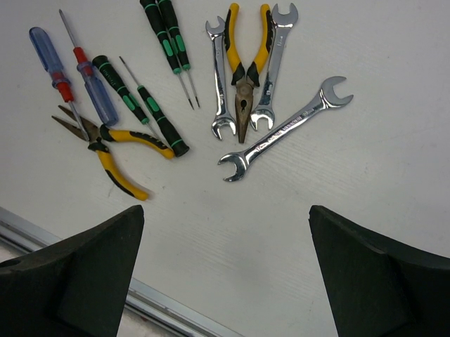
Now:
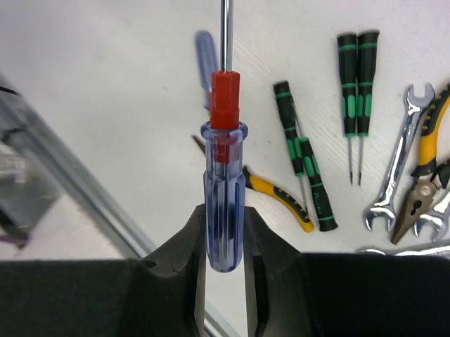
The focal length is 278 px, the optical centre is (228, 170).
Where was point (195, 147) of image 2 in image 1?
[58, 125]
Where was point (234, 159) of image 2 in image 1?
moved
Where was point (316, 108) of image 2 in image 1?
[146, 60]
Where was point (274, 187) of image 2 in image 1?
[130, 132]
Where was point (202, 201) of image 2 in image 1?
[78, 171]
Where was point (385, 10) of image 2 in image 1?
out of view
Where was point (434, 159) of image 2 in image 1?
[239, 64]
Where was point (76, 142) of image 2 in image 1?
out of view
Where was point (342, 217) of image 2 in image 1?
[196, 139]
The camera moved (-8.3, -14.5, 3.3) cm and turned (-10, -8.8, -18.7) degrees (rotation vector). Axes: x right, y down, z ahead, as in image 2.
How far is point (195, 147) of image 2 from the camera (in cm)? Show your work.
In image 1: (58, 125)
Lens distortion: small
Corrected for the turn = (58, 125) rotated by (10, 8.8, 18.7) degrees = (134, 34)
Parallax in y = 34 - 147 = -113 px
Pixels from centre = 34 - 170 = -136 px
Depth = (focal length * move down - pixels from centre * move ahead) / parallax = (278 * (-14.5) - (-136) * 3.3) / (-113) = (-4031 - (-448.8)) / (-113) = -3582.2 / (-113) = 31.7 cm
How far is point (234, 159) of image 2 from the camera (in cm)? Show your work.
In image 1: it moved, so can't triangulate
Depth by eye ~ 11.3 cm
